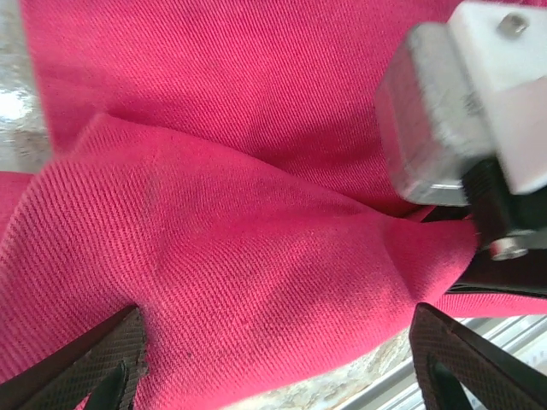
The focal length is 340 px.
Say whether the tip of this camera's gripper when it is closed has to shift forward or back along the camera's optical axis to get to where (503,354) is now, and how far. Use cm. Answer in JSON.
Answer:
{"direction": "back", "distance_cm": 3.1}

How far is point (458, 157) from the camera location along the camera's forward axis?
0.203ft

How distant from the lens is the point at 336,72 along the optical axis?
0.492ft

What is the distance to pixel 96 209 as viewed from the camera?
0.321 ft

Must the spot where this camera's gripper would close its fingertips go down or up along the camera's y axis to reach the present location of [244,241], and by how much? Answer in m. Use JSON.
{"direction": "up", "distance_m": 0.022}

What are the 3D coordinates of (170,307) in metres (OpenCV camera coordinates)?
(-0.029, 0.028, 0.095)

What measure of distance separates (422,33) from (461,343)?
6.7 cm

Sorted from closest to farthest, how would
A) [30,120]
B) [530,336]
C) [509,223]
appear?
1. [509,223]
2. [30,120]
3. [530,336]

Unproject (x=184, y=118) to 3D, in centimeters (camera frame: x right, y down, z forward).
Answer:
(-3.7, -3.8, 14.2)

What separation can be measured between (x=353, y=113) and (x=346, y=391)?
0.827 ft

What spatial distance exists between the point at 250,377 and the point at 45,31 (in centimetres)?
13.9

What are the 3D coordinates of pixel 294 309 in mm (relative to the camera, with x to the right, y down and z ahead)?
(7, 32, 104)

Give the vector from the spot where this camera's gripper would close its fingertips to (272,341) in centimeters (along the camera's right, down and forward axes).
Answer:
(-0.2, 0.7, 0.5)

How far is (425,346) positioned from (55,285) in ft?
0.330

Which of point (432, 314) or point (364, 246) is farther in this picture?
point (364, 246)

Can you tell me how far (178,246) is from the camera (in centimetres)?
10.3

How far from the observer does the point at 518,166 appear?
2.24 inches

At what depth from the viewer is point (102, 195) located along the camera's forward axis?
10.0 centimetres

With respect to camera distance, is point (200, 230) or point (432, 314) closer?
point (432, 314)

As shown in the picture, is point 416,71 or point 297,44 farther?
point 297,44

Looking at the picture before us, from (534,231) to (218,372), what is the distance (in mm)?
86

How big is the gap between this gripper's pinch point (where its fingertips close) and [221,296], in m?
0.018

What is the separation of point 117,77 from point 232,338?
4.17 inches

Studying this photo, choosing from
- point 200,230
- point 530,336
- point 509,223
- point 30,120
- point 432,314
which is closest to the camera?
point 509,223

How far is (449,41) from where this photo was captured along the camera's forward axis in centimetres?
7.1

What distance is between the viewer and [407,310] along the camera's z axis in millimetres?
118

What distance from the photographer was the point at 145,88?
5.21 inches
